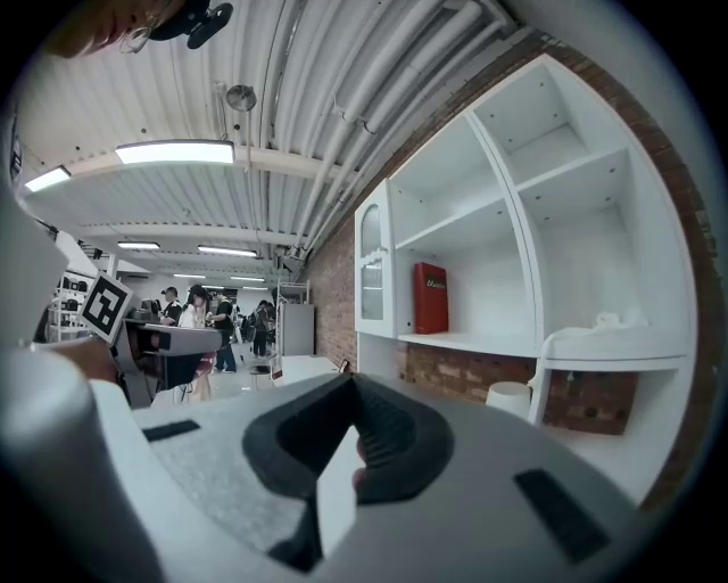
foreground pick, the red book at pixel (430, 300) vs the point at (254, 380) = The red book at pixel (430, 300)
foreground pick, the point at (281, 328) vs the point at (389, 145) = The point at (389, 145)
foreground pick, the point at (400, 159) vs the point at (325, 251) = The point at (400, 159)
